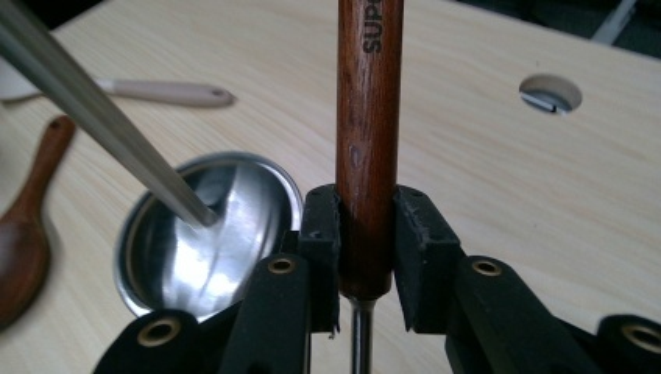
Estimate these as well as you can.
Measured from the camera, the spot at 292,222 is 253 mm away.
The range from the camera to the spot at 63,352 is 230 mm.
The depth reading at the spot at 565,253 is 222 mm.
